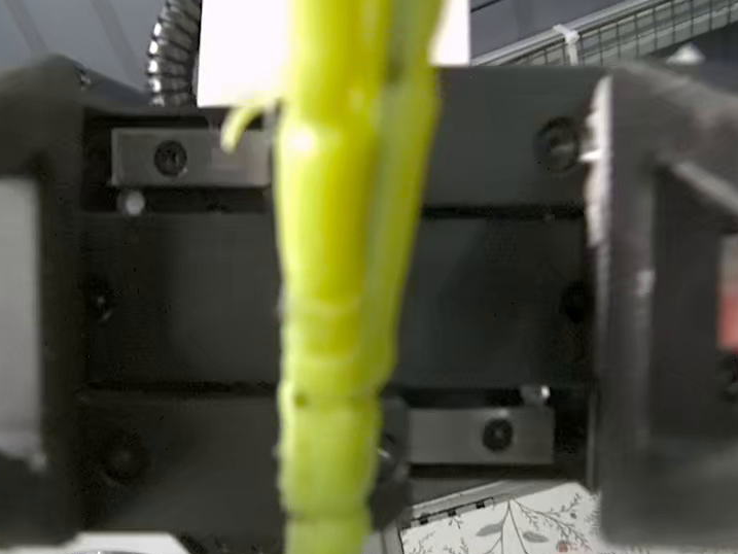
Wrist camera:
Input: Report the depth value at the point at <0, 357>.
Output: It's roughly 8.7 cm from the lens.
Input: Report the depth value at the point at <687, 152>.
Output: It's roughly 8.4 cm from the lens.
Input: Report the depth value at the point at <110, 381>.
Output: It's roughly 10.8 cm from the lens.
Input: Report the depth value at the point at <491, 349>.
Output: It's roughly 11.8 cm from the lens.
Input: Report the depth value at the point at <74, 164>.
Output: It's roughly 9.9 cm from the lens.
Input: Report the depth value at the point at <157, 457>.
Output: It's roughly 10.4 cm from the lens.
